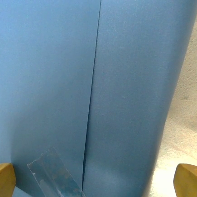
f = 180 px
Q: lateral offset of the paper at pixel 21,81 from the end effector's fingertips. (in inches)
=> 1.4 inches left, roughly.
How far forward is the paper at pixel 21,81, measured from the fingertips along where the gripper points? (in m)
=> 0.014 metres or so.
